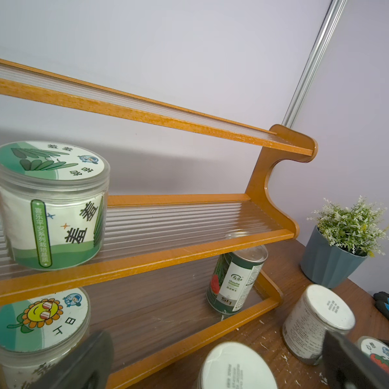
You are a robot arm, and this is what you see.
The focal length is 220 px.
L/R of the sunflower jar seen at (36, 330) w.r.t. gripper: left
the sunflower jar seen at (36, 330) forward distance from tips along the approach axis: 7.2 cm
